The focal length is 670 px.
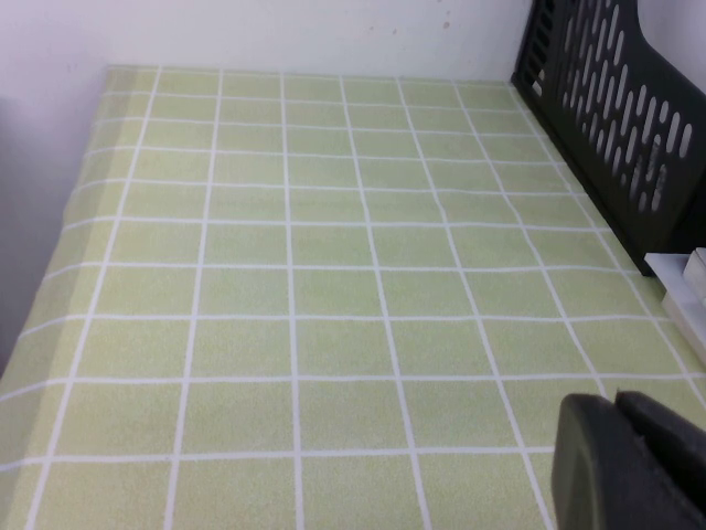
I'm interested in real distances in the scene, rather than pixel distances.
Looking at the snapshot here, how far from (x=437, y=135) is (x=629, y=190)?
150 mm

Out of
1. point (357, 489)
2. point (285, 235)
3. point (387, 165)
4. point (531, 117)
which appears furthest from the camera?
point (531, 117)

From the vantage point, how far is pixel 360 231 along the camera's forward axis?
1.328 ft

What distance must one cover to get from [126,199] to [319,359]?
0.557 ft

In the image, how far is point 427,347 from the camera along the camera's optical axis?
336 millimetres

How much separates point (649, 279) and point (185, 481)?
0.28 metres

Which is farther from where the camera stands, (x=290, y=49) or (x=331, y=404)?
(x=290, y=49)

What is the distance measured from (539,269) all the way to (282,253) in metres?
0.15

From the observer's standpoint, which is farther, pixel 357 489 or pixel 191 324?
pixel 191 324

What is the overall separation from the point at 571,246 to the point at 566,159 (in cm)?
10.7

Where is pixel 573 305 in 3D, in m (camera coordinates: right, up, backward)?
(0.120, -0.018, -0.372)

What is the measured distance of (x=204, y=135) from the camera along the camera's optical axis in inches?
18.67

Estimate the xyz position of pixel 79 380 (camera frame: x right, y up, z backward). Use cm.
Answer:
(-12.2, -4.8, -30.0)

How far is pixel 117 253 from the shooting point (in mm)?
367

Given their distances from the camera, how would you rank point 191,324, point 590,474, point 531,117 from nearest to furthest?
1. point 590,474
2. point 191,324
3. point 531,117

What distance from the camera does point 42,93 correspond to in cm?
54.9

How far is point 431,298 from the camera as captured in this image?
0.36m

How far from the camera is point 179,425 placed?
28.7 cm

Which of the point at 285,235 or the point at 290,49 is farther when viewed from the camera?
the point at 290,49

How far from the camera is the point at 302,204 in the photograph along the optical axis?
42.0 centimetres

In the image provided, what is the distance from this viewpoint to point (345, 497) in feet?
0.88

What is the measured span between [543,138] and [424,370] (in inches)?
10.71

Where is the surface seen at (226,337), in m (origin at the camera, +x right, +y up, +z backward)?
(-0.062, -0.032, -0.328)
